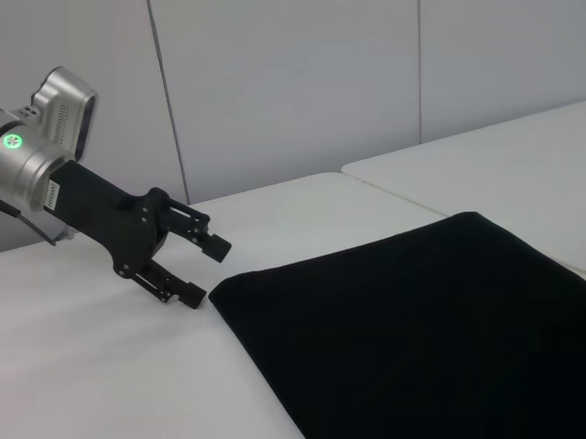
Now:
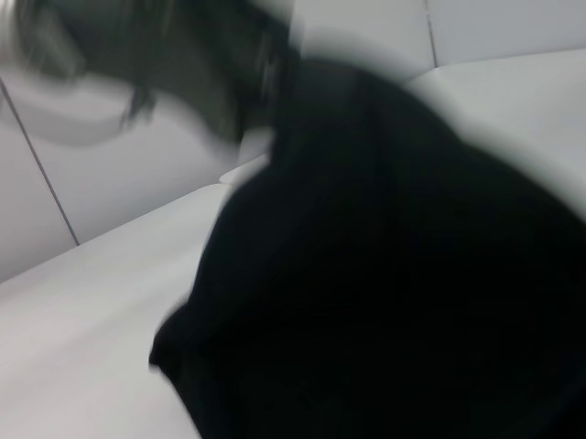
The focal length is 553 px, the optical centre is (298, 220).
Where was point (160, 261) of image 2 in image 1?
[267, 248]
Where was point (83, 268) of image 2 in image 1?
hidden
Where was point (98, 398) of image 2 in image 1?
[181, 396]
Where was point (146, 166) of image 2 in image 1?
[272, 139]
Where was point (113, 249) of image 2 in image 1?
[222, 219]
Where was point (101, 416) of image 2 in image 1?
[180, 421]
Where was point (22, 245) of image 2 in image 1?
[137, 190]
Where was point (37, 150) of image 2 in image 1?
[172, 100]
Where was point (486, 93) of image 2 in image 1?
out of view
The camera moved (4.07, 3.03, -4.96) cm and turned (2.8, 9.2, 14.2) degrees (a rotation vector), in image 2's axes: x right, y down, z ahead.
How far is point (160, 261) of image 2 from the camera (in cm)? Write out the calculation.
In image 1: (267, 248)
Lens distortion: small
Corrected for the turn = (267, 248) rotated by (-2.8, -9.2, -14.2) degrees = (188, 294)
Shift in y = 294 − 261 = 33 px
Pixels from centre = 294 − 220 = 74 px
Depth = (focal length × move down − pixels from centre × move ahead) / shift = (553 × 3.03 − 74 × (-4.96)) / 33 = (1675.59 − (-367.04)) / 33 = 2042.63 / 33 = 61.9 cm
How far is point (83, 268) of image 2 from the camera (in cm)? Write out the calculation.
In image 1: hidden, so can't triangulate
Estimated depth ≈ 65.9 cm
